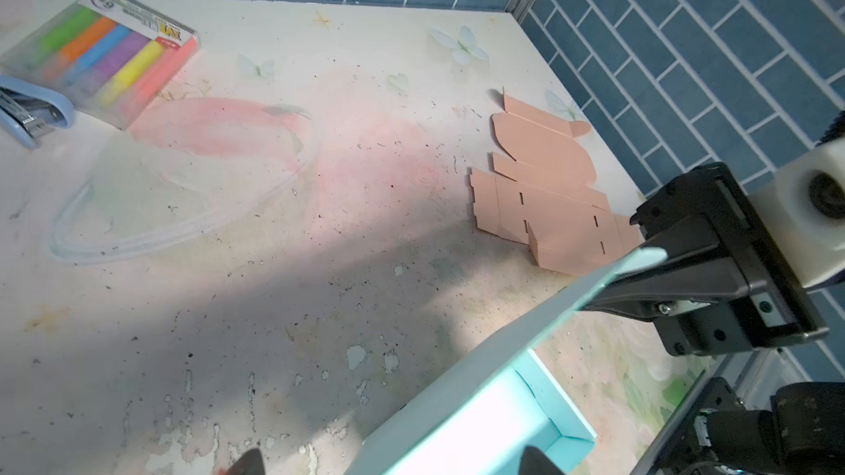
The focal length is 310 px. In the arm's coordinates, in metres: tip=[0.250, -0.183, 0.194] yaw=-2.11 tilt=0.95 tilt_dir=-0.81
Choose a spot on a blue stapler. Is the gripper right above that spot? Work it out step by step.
Blue stapler: pixel (28, 108)
Going straight down, the gripper lands at: (305, 448)
Error right in the image: about -0.252 m
Error up in the image: about 0.243 m
Image right, in the arm's axes = (cos(yaw), sin(yaw)) = (cos(-2.11), sin(-2.11)) = (-0.513, -0.858)
Image up, in the arm's axes = (-sin(yaw), cos(yaw)) = (0.858, -0.513)
Move = error right * image right + error up * image up = -0.252 * (-0.513, -0.858) + 0.243 * (0.858, -0.513) = (0.338, 0.092) m
New position = tip + move = (0.250, -0.183) + (0.338, 0.092) = (0.588, -0.091) m
Length of the move = sqrt(0.338^2 + 0.092^2) = 0.350 m
Lined up (within 0.02 m)? 0.350 >= 0.02, so no
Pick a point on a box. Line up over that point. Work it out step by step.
Box: pixel (109, 51)
Going straight down, the gripper lands at: (305, 448)
Error right in the image: about -0.223 m
Error up in the image: about 0.332 m
Image right, in the arm's axes = (cos(yaw), sin(yaw)) = (cos(-2.11), sin(-2.11)) = (-0.513, -0.858)
Image up, in the arm's axes = (-sin(yaw), cos(yaw)) = (0.858, -0.513)
Move = error right * image right + error up * image up = -0.223 * (-0.513, -0.858) + 0.332 * (0.858, -0.513) = (0.399, 0.021) m
New position = tip + move = (0.250, -0.183) + (0.399, 0.021) = (0.649, -0.162) m
Length of the move = sqrt(0.399^2 + 0.021^2) = 0.400 m
Lined up to begin with (within 0.02 m)? 0.400 >= 0.02, so no
